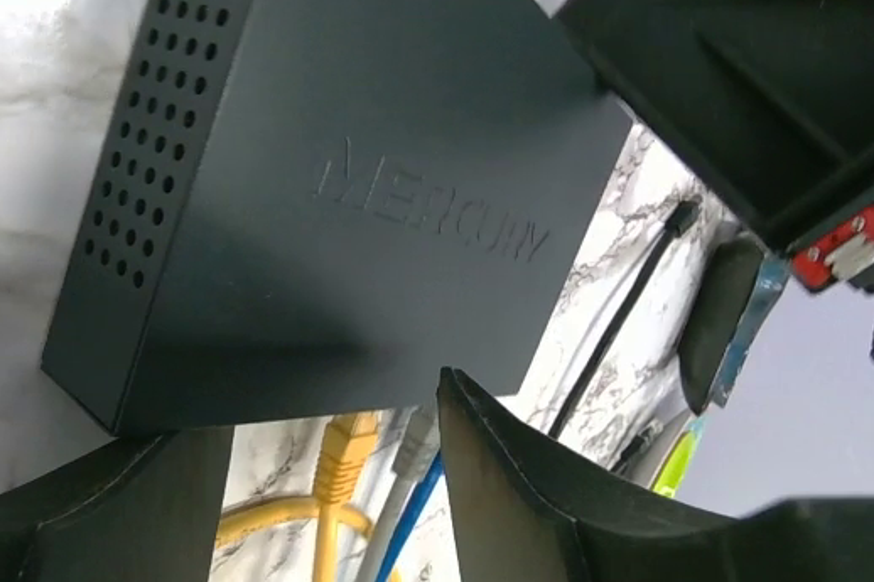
From the tips of the fingers, how far is it to the yellow plug seen at <348, 441>? Answer in a sentence.
The gap is 36 mm.
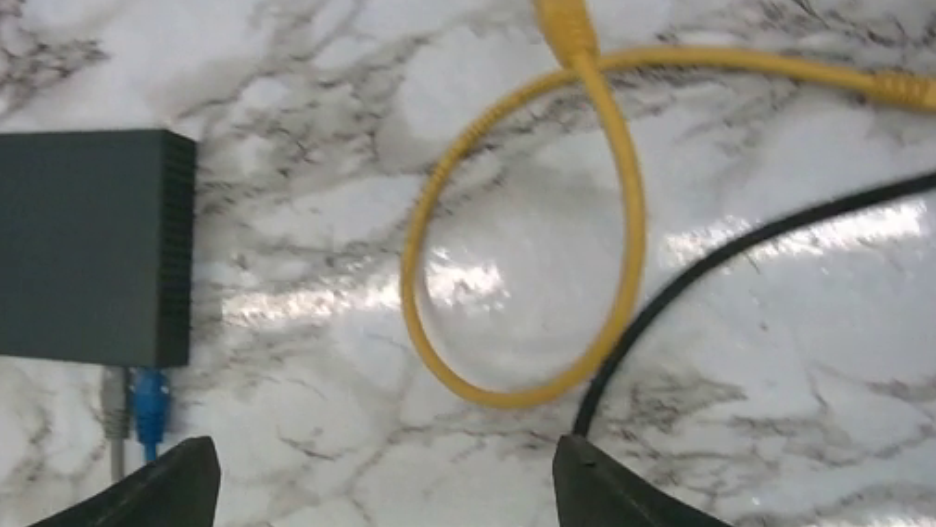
From the tips of the fingers, how far is it to the yellow plug seen at <562, 12>? Answer in a sentence.
The gap is 188 mm.
